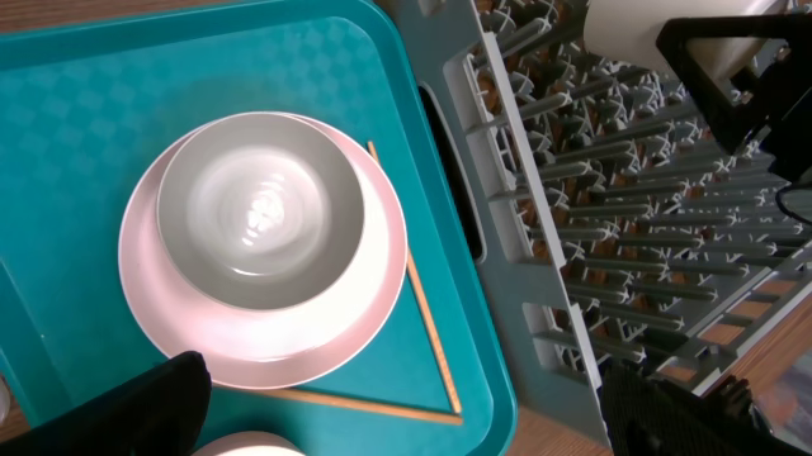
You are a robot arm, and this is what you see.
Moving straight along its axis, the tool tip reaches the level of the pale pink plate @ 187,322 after 141 mm.
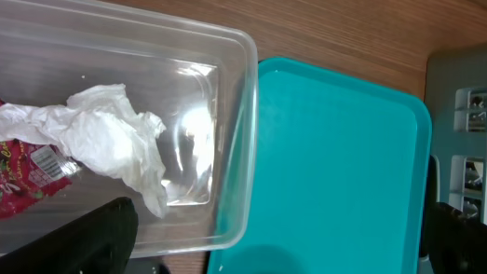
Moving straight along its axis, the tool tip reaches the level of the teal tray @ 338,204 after 238 mm.
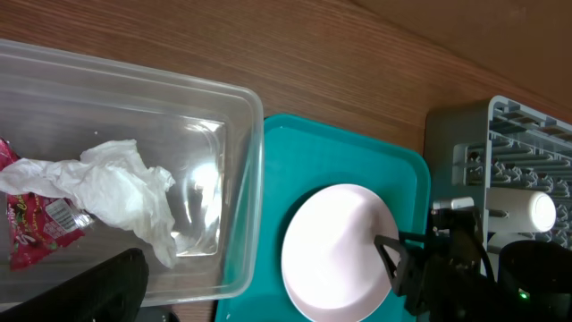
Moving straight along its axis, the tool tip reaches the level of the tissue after 153 mm.
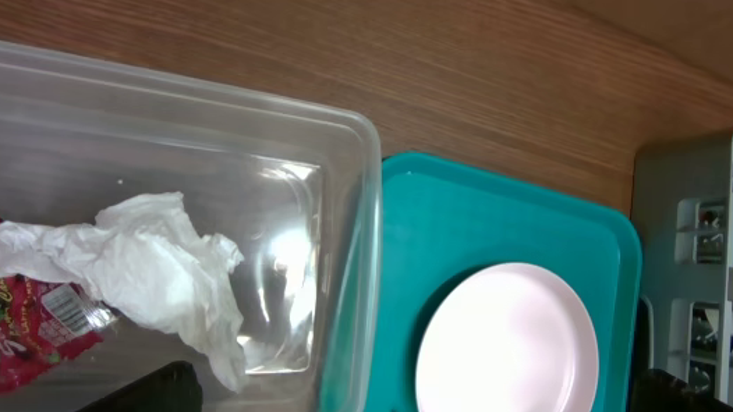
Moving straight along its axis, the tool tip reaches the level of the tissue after 152 mm.
